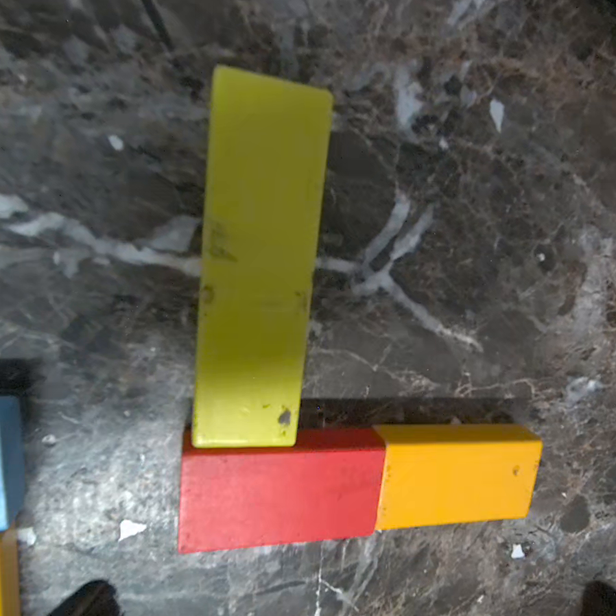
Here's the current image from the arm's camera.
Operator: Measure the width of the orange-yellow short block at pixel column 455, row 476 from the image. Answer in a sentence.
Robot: The real width of the orange-yellow short block at pixel column 455, row 476 is roughly 3.2 centimetres.
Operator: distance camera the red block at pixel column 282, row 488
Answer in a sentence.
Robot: Relative to the camera, the red block at pixel column 282, row 488 sits at a depth of 13.8 centimetres.
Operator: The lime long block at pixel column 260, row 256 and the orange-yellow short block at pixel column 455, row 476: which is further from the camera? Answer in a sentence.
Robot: Looking at the lime long block at pixel column 260, row 256 and the orange-yellow short block at pixel column 455, row 476, the one further back is the orange-yellow short block.
